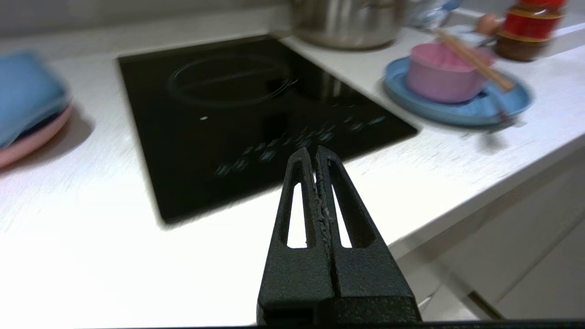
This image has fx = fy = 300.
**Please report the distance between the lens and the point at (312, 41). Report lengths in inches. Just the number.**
23.7

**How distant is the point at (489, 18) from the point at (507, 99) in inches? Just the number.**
12.4

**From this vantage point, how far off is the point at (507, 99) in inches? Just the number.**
15.4

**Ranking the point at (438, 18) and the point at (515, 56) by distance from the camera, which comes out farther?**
point at (438, 18)

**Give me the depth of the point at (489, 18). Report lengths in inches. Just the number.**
23.4

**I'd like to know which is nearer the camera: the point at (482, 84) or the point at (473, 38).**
point at (482, 84)

